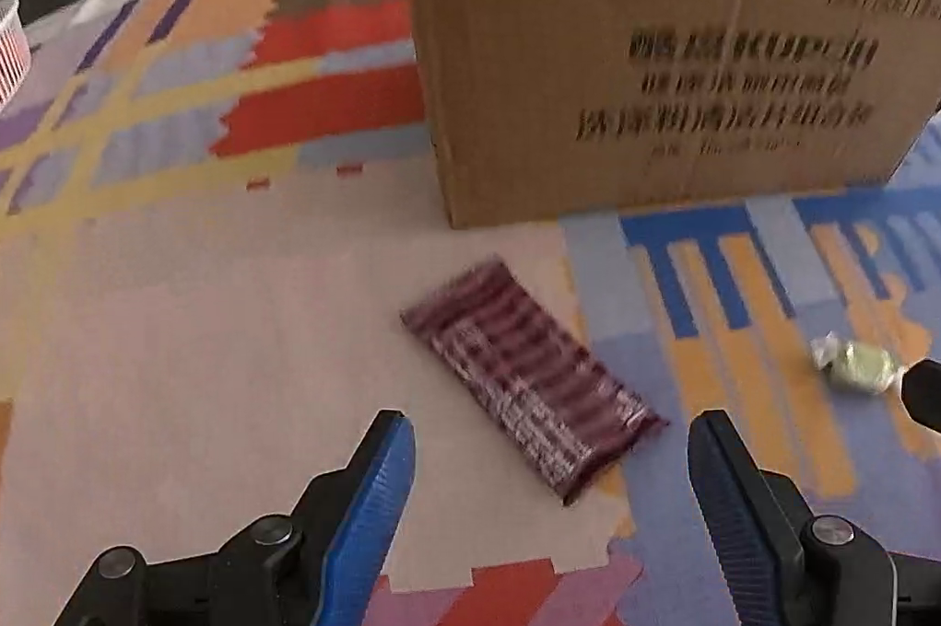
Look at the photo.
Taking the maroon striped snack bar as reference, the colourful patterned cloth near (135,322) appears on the left side in the photo.
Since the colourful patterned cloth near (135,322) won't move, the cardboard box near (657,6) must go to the left in the image to meet it.
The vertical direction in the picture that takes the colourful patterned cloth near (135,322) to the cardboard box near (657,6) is up.
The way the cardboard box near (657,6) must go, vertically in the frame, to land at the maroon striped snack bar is down.
